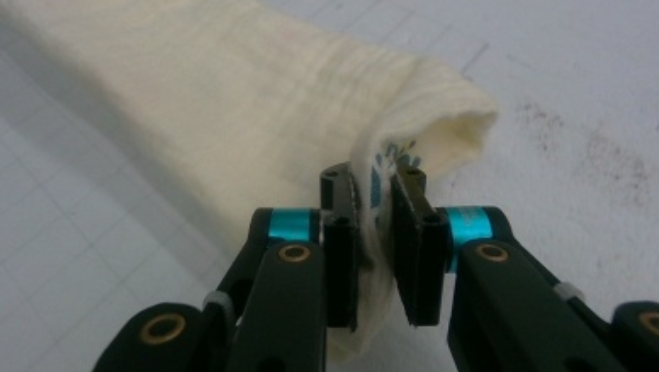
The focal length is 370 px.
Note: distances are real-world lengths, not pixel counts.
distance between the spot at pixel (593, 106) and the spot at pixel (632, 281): 68mm
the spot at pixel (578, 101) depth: 141mm
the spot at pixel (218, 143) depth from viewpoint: 124mm
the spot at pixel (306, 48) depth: 145mm
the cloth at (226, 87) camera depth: 142mm
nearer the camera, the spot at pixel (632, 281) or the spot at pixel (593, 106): the spot at pixel (632, 281)
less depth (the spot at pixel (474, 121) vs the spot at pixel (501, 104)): the spot at pixel (474, 121)
